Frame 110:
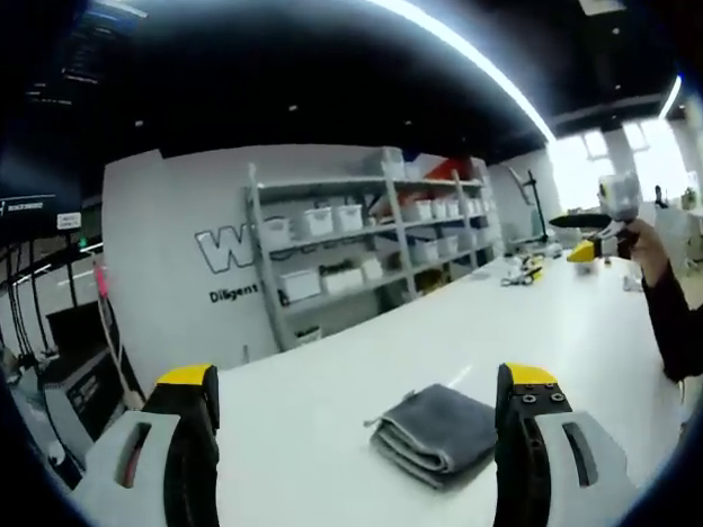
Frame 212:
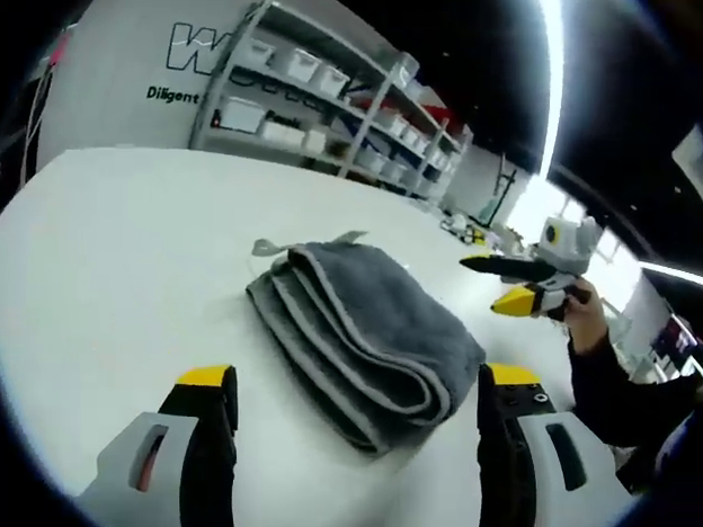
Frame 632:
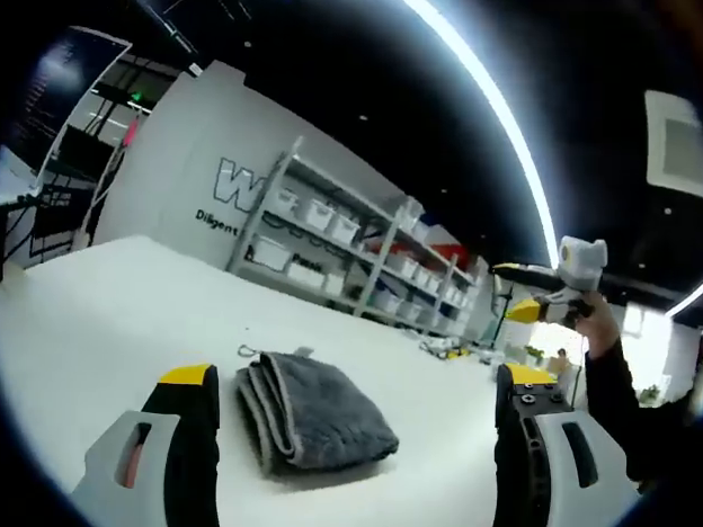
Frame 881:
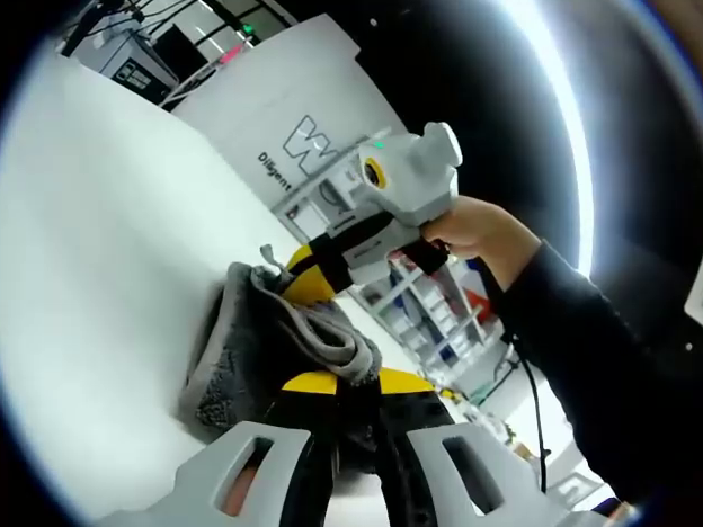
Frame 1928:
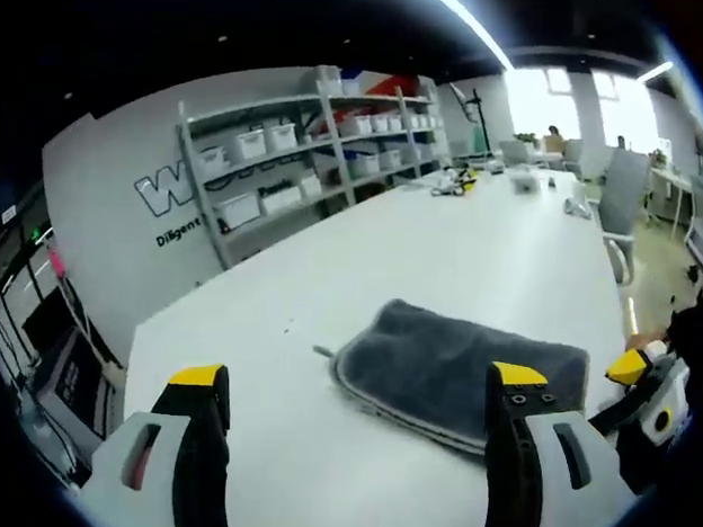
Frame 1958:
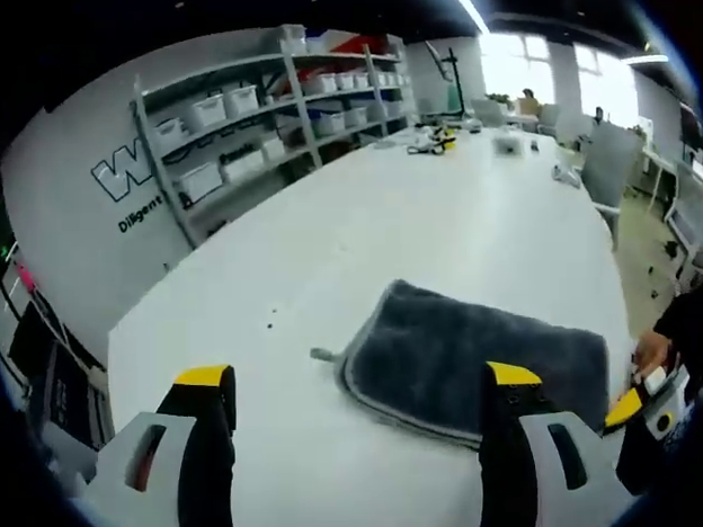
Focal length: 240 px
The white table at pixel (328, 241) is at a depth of 56.3 cm.
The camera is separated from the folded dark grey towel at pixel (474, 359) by 23.1 cm.
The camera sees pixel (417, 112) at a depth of 498.5 cm.
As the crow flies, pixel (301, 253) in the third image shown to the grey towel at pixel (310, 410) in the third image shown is 292.1 cm.
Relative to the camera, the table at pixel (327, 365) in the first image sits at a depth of 71.6 cm.
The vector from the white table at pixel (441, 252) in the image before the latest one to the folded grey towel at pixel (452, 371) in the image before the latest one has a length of 39.1 cm.
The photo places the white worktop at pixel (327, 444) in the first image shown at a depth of 35.7 cm.
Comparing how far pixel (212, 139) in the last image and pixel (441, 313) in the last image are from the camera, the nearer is pixel (441, 313) in the last image.
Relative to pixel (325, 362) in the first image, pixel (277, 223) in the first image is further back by 144.0 cm.
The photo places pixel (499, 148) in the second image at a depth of 461.8 cm.
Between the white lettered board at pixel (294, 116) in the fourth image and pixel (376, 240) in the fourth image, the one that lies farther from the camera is the white lettered board at pixel (294, 116) in the fourth image.
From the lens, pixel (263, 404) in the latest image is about 27.7 cm away.
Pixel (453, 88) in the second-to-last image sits 148.9 cm from the camera.
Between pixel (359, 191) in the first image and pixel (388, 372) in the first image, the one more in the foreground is pixel (388, 372) in the first image.
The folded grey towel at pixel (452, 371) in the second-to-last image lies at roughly 25.4 cm from the camera.
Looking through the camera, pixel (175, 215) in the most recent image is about 202.1 cm away.
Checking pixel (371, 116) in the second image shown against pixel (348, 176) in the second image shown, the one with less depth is pixel (371, 116) in the second image shown.
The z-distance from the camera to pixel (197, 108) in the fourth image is 177.7 cm.
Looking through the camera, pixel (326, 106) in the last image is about 342.1 cm away.
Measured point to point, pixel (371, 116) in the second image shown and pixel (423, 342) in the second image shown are 257.6 cm apart.
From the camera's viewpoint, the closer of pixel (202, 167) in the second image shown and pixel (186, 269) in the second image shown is pixel (186, 269) in the second image shown.
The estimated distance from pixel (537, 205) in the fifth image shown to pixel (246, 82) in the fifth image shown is 341.4 cm.
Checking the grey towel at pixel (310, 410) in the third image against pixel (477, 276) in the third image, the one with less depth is the grey towel at pixel (310, 410) in the third image.
